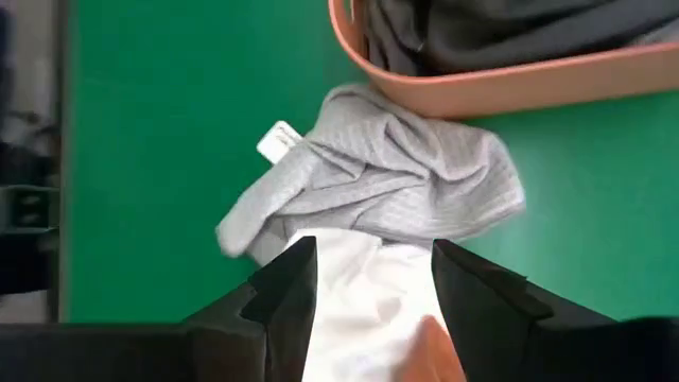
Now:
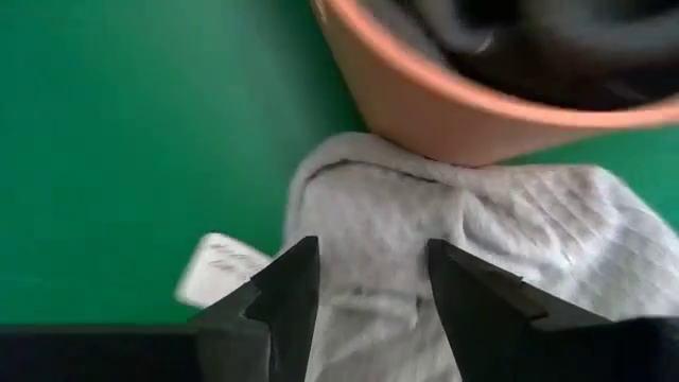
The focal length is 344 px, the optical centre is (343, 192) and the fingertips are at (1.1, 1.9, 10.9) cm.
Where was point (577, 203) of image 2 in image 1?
[468, 148]
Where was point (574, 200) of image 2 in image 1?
[467, 146]
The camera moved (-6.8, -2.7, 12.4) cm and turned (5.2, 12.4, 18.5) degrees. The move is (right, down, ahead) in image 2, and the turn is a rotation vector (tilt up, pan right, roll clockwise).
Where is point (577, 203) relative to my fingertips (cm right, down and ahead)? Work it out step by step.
Match in image 1: (468, 148)
Lens distortion: small
With the camera's turn undone = (468, 148) rotated by (-5.2, -12.4, -18.5) degrees = (375, 157)
Parallax in x = 375 - 577 = -202 px
Pixels from centre = 375 - 343 = 32 px
Depth = (focal length * move right - pixels from centre * move ahead) / parallax = (344 * (-6.8) - 32 * 12.4) / (-202) = (-2339.2 - 396.8) / (-202) = -2736 / (-202) = 13.5 cm
Right of the camera ≈ 9.3 cm
Down from the camera ≈ 0.4 cm
Offset = (right, down, depth) - fingertips = (9.3, 0.4, 13.5) - (1.1, 1.9, 10.9) = (8.2, -1.5, 2.6) cm
Between the fingers? no
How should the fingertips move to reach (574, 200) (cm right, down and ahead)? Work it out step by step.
Match in image 1: (467, 146)
Lens distortion: small
With the camera's turn undone = (467, 146) rotated by (-5.2, -12.4, -18.5) degrees = (373, 155)
Parallax in x = 373 - 574 = -201 px
Pixels from centre = 373 - 343 = 30 px
Depth = (focal length * move right - pixels from centre * move ahead) / parallax = (344 * (-6.8) - 30 * 12.4) / (-201) = (-2339.2 - 372) / (-201) = -2711.2 / (-201) = 13.5 cm
Right of the camera = (x - centre x) * depth / focal length = (574 - 343) * 13.5 / 344 = 9.1 cm
Down from the camera = (y - centre y) * depth / focal length = (200 - 192) * 13.5 / 344 = 0.3 cm
Offset = (right, down, depth) - fingertips = (9.1, 0.3, 13.5) - (1.1, 1.9, 10.9) = (8.0, -1.6, 2.6) cm
Between the fingers? no
